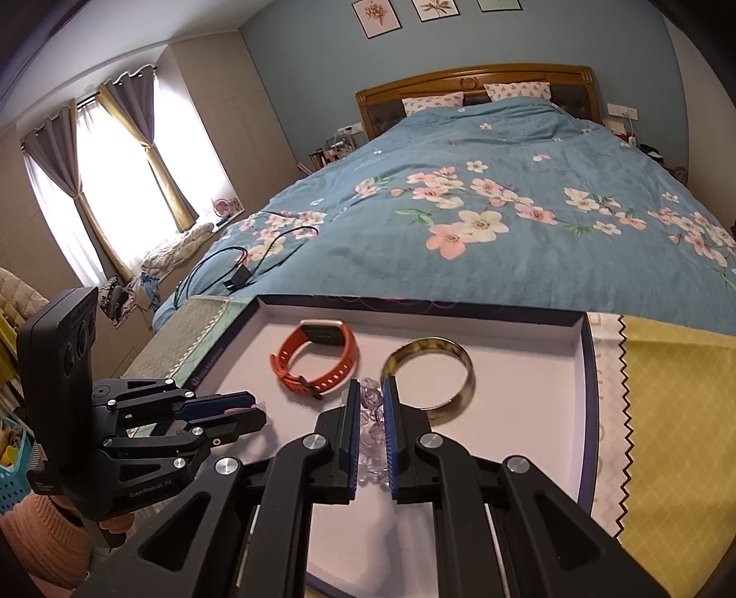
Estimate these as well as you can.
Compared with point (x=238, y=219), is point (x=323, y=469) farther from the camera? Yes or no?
no
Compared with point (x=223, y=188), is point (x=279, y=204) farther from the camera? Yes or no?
no
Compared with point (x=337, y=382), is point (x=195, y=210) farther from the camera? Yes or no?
yes
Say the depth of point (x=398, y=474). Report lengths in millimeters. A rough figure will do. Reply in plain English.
I'd estimate 69 mm.
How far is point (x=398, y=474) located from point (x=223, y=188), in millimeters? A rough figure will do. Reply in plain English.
Straight line: 2652 mm.
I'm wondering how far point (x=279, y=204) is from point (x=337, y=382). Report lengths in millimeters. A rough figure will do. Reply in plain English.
approx 1056 mm
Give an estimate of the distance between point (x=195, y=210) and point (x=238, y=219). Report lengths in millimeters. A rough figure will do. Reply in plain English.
Looks like 453 mm.
